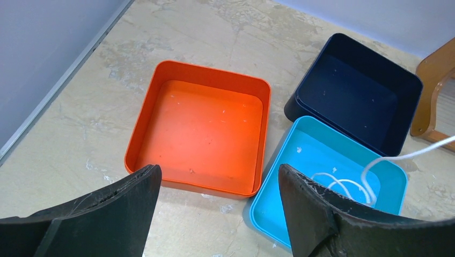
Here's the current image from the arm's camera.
Looking at the picture, would you say the orange tray at pixel (199,132) is left or right of the dark blue bin at pixel (357,92)? Left
would the gripper's fingertips end up short of the orange tray at pixel (199,132) after going 310mm forward? (Y/N) N
To head to the dark blue bin at pixel (357,92), should the orange tray at pixel (199,132) move down or up in the image? Up
After a forward step of 180mm, would the gripper's fingertips sit beyond the dark blue bin at pixel (357,92)? (Y/N) N
